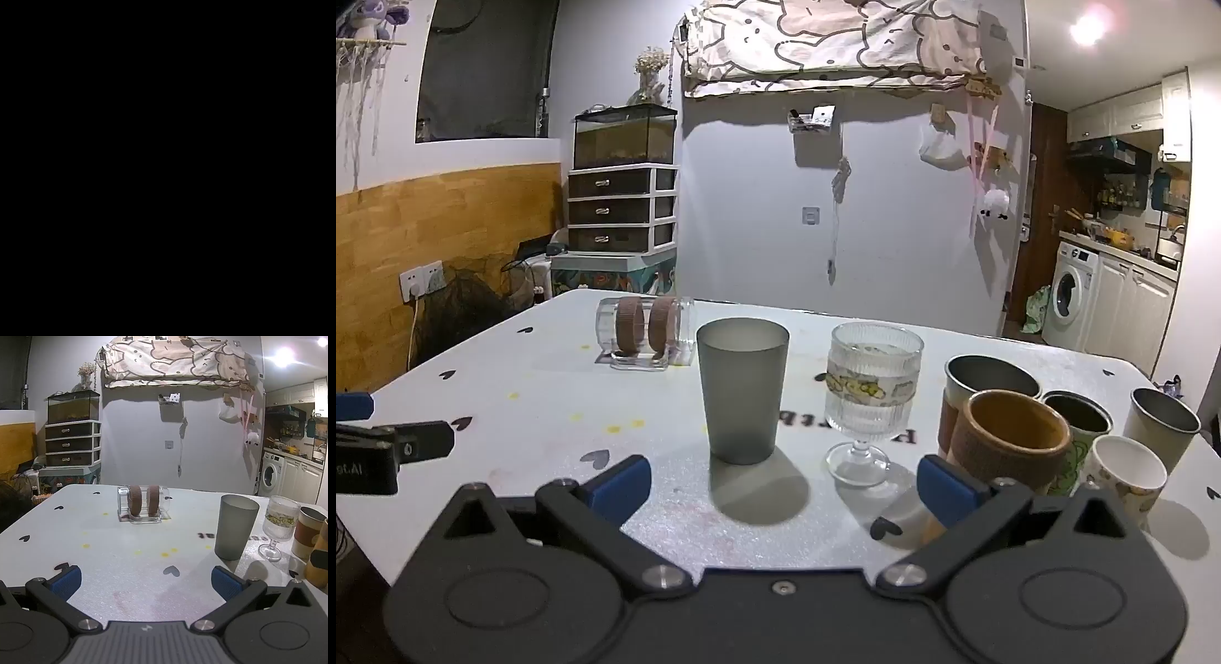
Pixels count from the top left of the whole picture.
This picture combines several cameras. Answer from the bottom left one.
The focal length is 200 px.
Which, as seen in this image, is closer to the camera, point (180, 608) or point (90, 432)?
point (180, 608)

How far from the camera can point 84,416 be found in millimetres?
1024

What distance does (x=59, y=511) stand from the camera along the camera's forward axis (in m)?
0.50

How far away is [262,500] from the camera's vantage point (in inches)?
28.25

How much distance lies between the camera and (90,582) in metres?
0.27

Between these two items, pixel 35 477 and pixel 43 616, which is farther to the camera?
pixel 35 477

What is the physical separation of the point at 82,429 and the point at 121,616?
1.07 meters

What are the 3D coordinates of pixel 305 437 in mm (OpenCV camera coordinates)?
(2214, -1042, 2403)

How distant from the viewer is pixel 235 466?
4.263 ft

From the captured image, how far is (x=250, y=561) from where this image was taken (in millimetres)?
350

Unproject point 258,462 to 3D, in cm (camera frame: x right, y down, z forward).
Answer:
(67.4, -27.6, 129.2)

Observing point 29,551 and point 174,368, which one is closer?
point 29,551

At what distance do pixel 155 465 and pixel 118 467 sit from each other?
248 mm

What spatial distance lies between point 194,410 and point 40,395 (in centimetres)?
109.9

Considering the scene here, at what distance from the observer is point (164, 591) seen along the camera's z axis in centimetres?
27.1

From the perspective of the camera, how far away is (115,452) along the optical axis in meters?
1.28

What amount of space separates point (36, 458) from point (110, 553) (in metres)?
1.19
